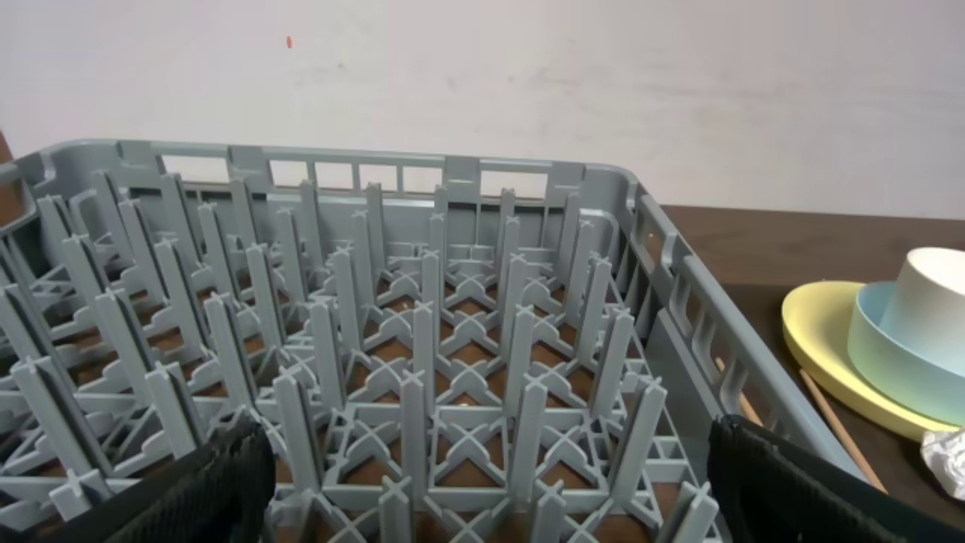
Of the small white cup @ (923, 322) and the yellow plate @ (819, 302), the object with the larger distance to the gripper's fingertips is the yellow plate.
Answer: to be horizontally centred in the photo, the light blue bowl @ (923, 385) moves left.
